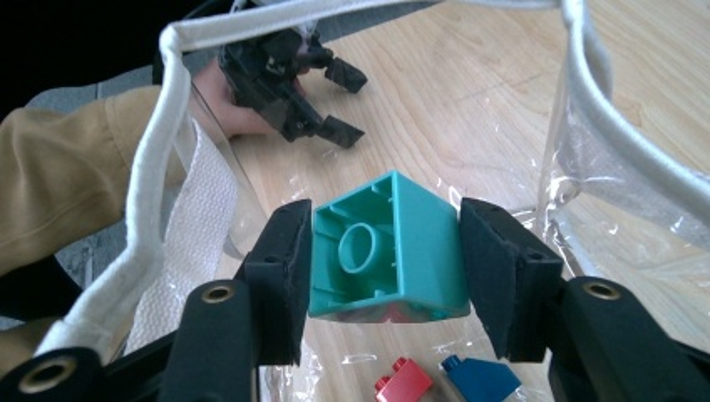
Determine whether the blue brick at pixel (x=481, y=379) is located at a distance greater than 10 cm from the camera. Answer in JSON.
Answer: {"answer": true}
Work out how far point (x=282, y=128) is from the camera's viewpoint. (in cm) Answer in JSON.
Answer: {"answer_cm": 30.0}
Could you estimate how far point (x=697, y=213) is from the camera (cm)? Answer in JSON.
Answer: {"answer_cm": 8.6}
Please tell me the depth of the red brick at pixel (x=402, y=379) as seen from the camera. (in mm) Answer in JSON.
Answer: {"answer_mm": 226}
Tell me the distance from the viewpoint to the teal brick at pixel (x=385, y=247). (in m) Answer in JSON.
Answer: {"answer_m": 0.107}
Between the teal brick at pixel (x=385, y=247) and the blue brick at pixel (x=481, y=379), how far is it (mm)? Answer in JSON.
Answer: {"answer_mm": 152}
